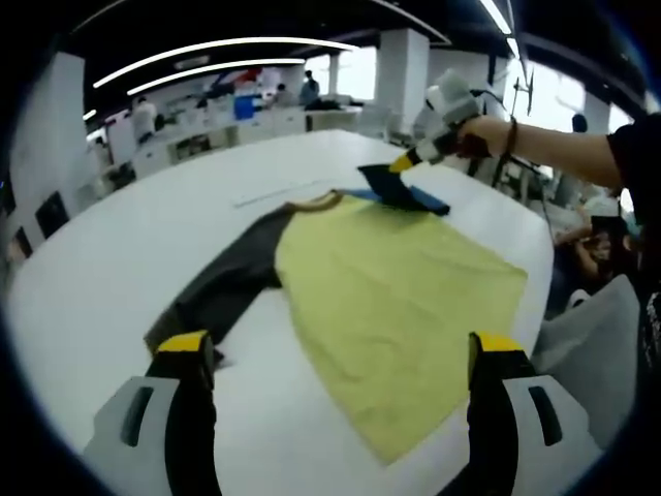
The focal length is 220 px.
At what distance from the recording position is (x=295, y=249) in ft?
1.071

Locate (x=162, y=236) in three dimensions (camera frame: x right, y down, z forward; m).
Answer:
(-0.364, -0.013, 0.345)

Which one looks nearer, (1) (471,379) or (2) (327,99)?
(1) (471,379)

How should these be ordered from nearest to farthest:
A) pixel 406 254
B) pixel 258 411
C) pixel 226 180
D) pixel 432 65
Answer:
pixel 258 411 → pixel 406 254 → pixel 226 180 → pixel 432 65

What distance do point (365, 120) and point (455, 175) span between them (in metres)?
2.069

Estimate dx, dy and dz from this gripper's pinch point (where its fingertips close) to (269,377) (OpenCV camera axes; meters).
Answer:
(-0.067, 0.083, 0.055)

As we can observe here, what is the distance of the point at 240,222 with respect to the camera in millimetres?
386

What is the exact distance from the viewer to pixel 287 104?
3.609m

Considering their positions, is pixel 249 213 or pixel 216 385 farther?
pixel 249 213

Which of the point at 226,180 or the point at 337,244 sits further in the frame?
the point at 226,180

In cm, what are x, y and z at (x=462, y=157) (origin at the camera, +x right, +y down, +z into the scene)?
(19.1, -13.2, 28.5)

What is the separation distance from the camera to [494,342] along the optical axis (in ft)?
0.261

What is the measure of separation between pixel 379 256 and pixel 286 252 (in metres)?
0.138

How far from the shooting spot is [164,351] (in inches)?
2.64

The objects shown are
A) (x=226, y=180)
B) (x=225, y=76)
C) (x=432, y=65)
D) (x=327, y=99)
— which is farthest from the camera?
(x=225, y=76)

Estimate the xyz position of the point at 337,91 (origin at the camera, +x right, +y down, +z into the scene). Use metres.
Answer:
(-0.054, -4.202, 5.081)

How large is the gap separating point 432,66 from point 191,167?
5079mm

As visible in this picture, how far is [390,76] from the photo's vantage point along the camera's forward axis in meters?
3.402

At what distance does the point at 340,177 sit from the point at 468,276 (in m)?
0.403

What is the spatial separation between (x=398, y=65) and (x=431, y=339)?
15.430 ft

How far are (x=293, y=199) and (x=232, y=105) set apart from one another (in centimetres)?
214.2

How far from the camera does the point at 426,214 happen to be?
42.2cm

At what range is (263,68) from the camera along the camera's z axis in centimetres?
451.9

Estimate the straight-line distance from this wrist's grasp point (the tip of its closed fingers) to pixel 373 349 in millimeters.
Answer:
112

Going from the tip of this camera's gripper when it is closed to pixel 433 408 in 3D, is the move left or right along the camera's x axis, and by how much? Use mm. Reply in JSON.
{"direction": "right", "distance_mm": 93}

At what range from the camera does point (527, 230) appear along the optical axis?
1.352ft

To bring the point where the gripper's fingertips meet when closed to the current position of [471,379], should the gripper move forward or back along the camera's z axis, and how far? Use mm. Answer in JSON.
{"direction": "back", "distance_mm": 51}
